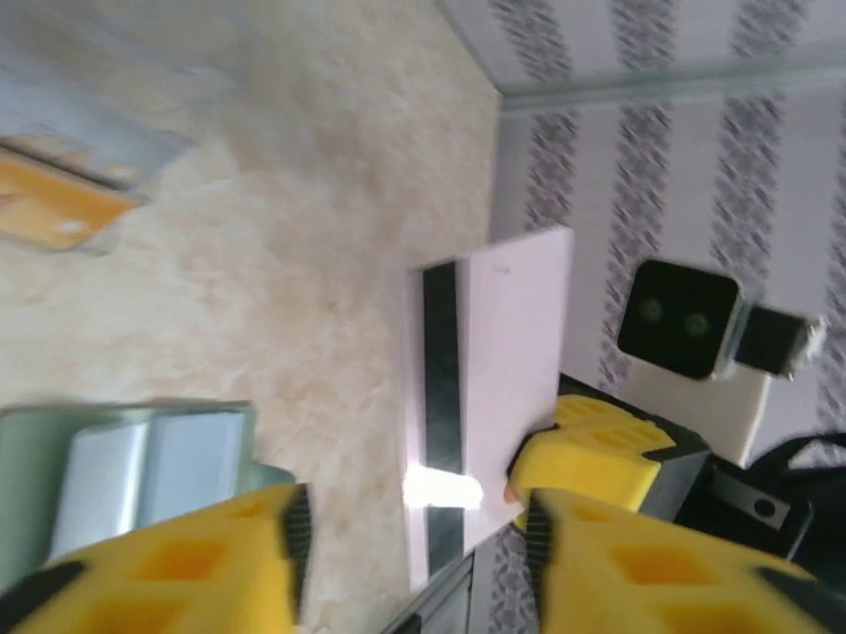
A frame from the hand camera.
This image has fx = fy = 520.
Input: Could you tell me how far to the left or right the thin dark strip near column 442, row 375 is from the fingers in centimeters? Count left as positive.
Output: -0.5
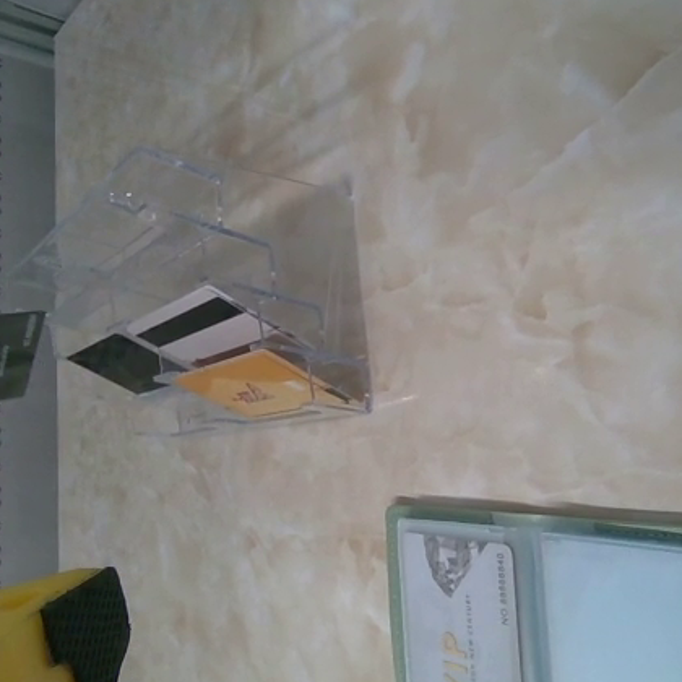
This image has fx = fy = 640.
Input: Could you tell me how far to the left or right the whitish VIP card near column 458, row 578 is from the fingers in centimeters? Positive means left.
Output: -1.0
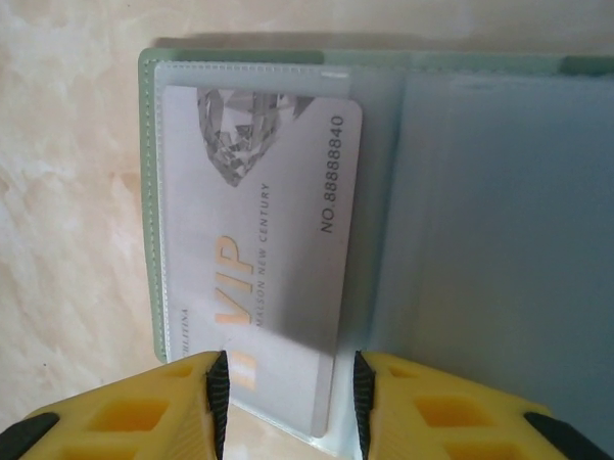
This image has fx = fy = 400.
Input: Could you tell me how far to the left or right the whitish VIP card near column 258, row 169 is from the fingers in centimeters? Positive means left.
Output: +0.8
